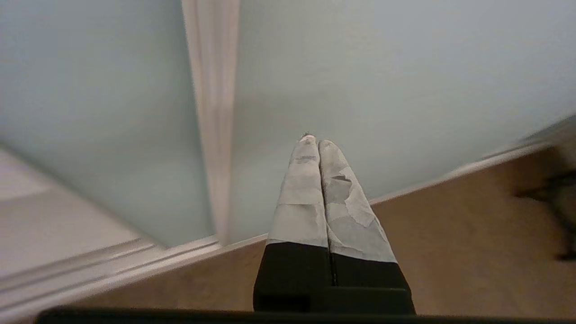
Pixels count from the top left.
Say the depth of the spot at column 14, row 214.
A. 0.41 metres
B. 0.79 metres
B.
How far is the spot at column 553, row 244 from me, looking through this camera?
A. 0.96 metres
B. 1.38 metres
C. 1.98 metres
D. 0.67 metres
B.
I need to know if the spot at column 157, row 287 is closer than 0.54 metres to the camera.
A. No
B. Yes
A.
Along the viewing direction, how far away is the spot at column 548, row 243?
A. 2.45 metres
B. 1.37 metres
B.
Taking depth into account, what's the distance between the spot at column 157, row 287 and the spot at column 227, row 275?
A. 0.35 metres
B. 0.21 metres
B.
